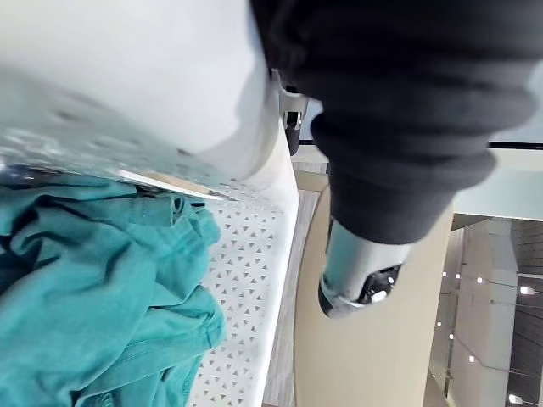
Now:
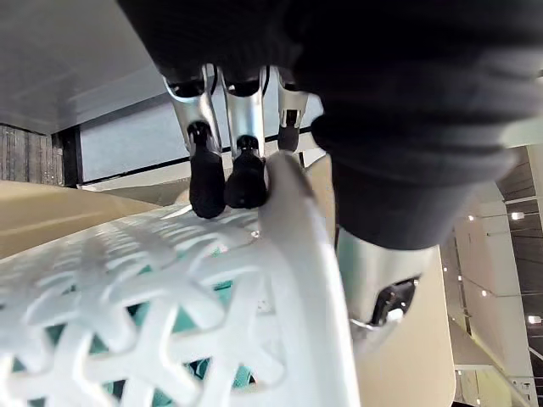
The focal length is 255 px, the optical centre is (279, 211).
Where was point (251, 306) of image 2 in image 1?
moved
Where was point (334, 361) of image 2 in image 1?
moved
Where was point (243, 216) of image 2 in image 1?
moved
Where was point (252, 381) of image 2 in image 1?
moved
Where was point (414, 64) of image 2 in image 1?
on the gripper
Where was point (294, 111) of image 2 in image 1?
on the gripper
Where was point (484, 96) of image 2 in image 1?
on the gripper
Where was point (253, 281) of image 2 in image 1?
moved
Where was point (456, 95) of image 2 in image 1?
on the gripper
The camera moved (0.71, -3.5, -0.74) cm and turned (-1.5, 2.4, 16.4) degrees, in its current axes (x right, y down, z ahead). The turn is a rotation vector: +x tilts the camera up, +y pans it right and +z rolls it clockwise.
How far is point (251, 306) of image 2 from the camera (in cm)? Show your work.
In image 1: it moved, so can't triangulate
Depth by eye ≈ 5.4 cm
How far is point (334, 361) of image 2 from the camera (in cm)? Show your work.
In image 1: it moved, so can't triangulate
Depth by eye ≈ 6.2 cm
